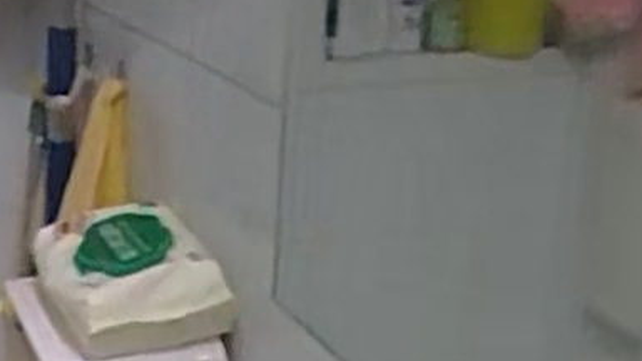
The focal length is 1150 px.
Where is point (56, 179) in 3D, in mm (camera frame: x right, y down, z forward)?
(-285, -3, 1225)

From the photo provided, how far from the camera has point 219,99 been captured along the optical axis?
2.818ft

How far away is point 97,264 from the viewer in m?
0.848

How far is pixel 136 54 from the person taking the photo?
1.011 meters

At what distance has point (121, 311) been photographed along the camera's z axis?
2.581 ft

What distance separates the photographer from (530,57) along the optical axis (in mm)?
2396

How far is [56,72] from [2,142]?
16.1 cm

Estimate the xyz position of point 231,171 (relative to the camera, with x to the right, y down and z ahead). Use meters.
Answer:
(-0.071, -0.008, 0.917)

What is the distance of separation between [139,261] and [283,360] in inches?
5.00

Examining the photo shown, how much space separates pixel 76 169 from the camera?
1171 mm

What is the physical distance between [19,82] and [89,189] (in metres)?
0.167

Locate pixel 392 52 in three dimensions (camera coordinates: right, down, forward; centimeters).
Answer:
(13.2, -24.5, 231.5)

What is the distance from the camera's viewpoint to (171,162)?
98.5 centimetres

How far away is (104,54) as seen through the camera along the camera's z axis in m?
1.066

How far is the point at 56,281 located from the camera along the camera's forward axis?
0.836 metres
